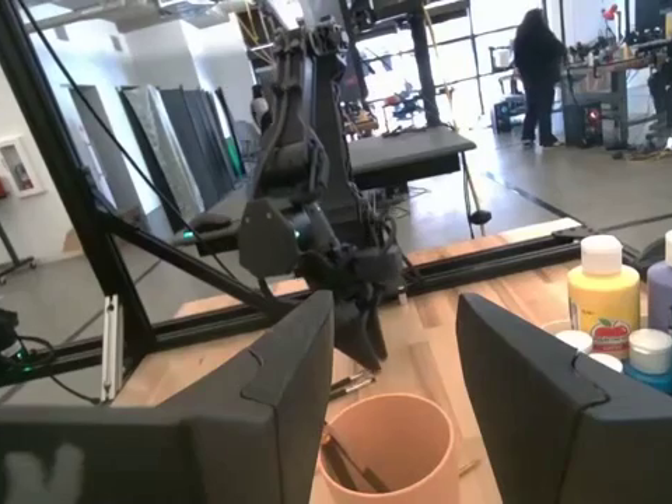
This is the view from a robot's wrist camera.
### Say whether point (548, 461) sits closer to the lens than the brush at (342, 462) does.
Yes.

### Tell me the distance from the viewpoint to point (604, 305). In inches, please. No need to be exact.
13in.

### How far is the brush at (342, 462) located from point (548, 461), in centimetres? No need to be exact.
23cm.

